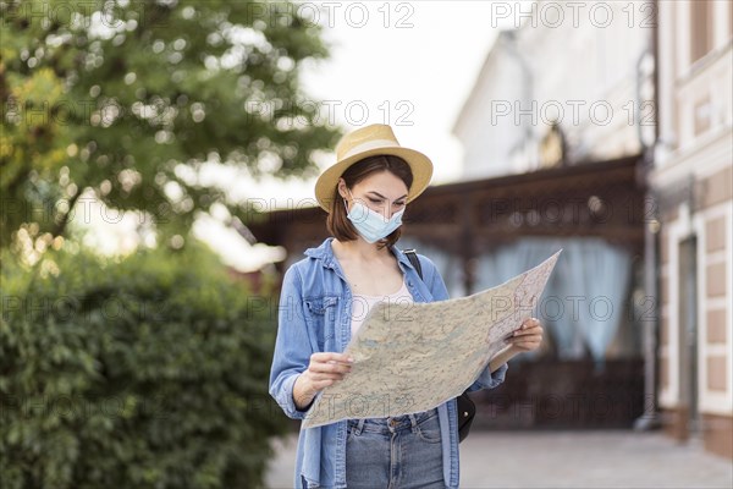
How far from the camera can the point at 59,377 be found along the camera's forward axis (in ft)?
26.6

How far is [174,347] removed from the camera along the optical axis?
28.3 ft

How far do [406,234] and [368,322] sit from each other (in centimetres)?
1323

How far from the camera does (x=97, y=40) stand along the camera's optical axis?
13.5m

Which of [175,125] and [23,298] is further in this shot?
[175,125]

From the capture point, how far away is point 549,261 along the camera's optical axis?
3.25 m

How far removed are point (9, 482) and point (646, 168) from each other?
380 inches

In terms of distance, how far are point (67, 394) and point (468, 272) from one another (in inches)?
352

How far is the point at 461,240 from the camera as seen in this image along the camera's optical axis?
53.5 ft

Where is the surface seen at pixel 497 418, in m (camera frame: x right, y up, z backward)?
(1.76, -2.33, -16.25)

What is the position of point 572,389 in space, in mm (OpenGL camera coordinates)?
(2765, -1945, -16281)

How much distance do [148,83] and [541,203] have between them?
18.9 feet

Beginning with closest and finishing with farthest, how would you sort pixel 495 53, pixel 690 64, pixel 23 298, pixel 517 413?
pixel 23 298
pixel 690 64
pixel 517 413
pixel 495 53

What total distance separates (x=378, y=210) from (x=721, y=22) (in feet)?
30.0

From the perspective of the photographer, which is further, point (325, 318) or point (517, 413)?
point (517, 413)

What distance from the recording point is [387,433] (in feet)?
11.0

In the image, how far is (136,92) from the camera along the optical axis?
13547 millimetres

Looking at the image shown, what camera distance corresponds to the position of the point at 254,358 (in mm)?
9211

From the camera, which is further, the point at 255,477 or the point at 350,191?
the point at 255,477

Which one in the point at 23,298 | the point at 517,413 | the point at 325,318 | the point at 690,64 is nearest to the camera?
the point at 325,318

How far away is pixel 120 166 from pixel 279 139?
199 centimetres

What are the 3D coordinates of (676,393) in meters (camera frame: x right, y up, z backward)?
(3.56, -1.71, -13.94)

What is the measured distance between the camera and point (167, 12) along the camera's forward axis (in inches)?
554
